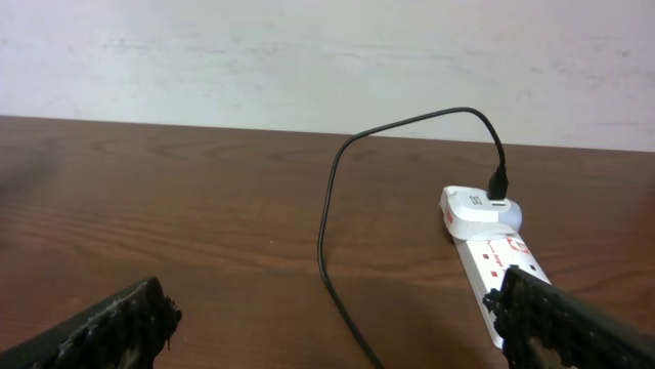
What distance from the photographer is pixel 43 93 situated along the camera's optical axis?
0.626m

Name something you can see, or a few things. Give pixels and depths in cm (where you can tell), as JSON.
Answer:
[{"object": "cable", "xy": [321, 237]}, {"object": "socket", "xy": [491, 260], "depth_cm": 30.7}]

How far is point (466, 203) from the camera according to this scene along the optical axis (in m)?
0.331

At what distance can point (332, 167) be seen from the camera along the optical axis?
1.535 ft

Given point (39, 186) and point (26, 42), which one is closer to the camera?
point (39, 186)

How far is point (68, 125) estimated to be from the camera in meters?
0.631

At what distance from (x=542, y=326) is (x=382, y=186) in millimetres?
379

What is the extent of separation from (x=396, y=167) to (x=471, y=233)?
0.616ft

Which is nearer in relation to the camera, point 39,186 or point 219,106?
point 39,186

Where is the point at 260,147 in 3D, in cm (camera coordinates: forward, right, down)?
(55.4, -10.6, -5.9)

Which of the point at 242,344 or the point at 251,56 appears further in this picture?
the point at 251,56

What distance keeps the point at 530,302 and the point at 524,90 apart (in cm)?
58.9

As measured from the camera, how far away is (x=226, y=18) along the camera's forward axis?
0.537 metres

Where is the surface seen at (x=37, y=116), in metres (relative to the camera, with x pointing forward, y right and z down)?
(0.655, -0.572, -0.132)

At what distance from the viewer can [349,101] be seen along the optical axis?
1.955 ft

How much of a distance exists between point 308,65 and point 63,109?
48.8cm

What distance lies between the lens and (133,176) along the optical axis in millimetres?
472

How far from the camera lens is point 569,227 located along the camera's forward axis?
1.260 feet
